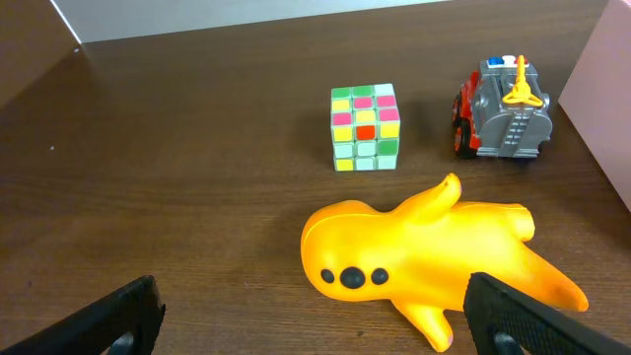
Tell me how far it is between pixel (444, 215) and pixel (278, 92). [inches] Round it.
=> 11 inches.
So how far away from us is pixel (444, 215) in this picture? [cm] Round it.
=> 18 centimetres.
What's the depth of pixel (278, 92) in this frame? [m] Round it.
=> 0.41 metres.
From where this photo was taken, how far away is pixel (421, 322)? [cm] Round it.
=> 19 centimetres.
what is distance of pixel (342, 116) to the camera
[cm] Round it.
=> 27 centimetres.
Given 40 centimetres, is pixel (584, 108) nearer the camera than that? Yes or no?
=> Yes.
